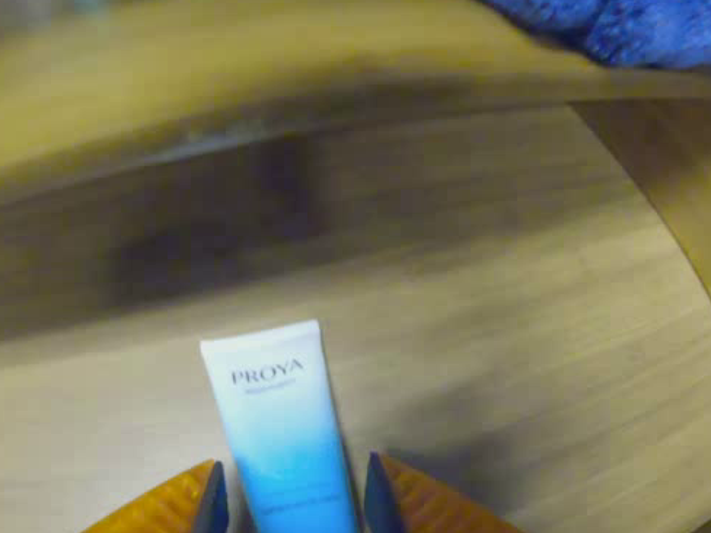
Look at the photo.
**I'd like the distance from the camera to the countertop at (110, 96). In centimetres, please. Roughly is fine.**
10

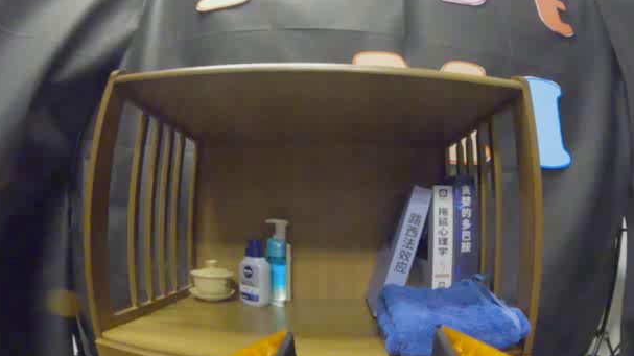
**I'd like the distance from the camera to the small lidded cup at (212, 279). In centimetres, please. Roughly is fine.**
58

